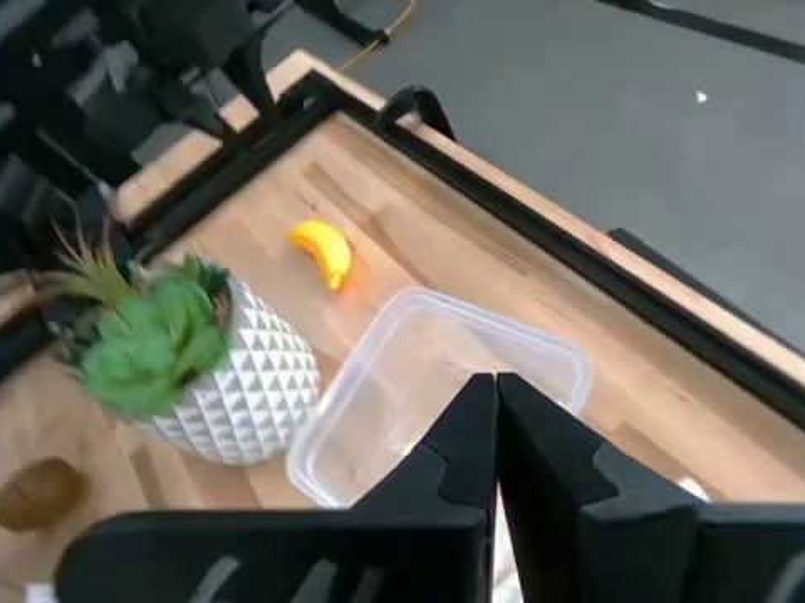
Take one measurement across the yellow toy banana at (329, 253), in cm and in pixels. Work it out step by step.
Physical size ≈ 7.8 cm
Endpoints: (303, 221), (350, 278)
Size in pixels = sqrt((350 - 303)^2 + (278 - 221)^2) = 74 px
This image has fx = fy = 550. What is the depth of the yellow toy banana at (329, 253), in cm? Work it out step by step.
Depth = focal length * physical size / size in pixels = 550 * 7.8 / 74 = 58.0 cm
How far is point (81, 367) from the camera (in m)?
0.359
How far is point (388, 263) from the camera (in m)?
0.531
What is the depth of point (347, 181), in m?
0.613
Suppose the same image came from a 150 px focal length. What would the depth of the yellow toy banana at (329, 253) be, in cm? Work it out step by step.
Depth = focal length * physical size / size in pixels = 150 * 7.8 / 74 = 15.8 cm
